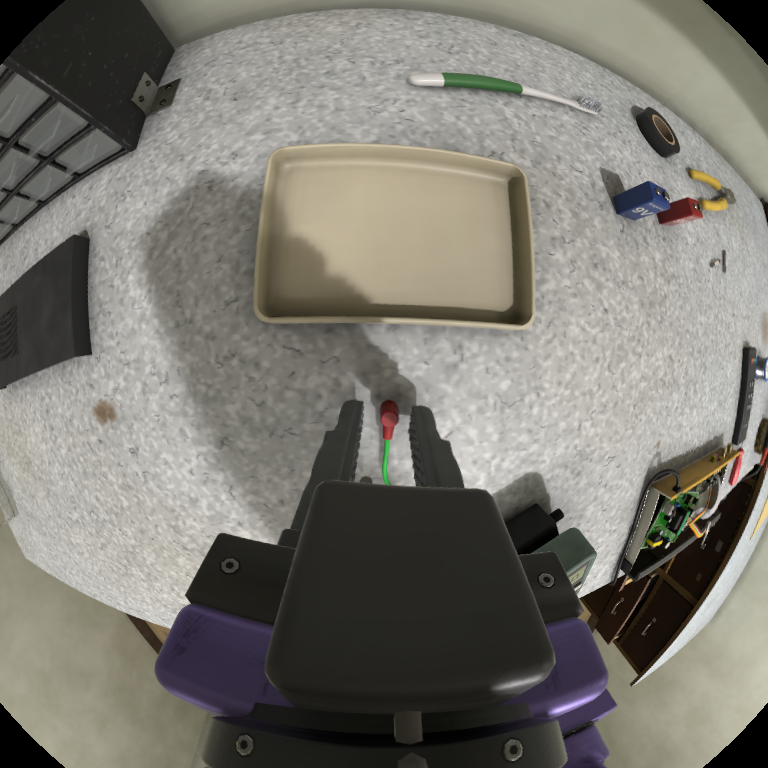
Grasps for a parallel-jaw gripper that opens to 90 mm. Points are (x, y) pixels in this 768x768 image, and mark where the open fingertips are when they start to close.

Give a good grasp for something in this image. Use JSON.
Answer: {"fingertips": [[503, 73], [522, 109]]}

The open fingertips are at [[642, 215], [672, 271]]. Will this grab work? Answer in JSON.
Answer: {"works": false, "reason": "finger_hits_object"}

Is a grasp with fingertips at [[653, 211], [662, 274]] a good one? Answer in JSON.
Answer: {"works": false, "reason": "slips"}

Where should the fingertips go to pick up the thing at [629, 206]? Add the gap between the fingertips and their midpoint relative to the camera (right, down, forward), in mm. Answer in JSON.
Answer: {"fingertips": [[632, 183], [641, 225]], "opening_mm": 39, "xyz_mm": [206, -146, 151]}

